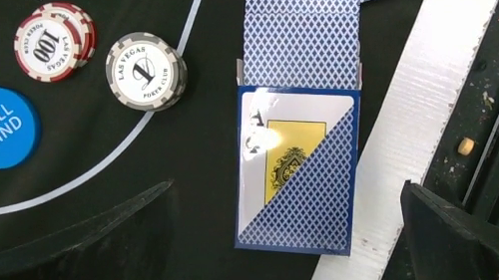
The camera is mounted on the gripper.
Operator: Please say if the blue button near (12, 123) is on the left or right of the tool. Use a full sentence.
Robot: The side of the gripper that the blue button near (12, 123) is on is the left.
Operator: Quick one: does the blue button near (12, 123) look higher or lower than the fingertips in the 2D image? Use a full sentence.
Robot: In the 2D image, the blue button near (12, 123) appears higher than the fingertips.
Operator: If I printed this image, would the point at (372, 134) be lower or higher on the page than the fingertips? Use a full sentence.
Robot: In the image, the point at (372, 134) appears higher than the fingertips.
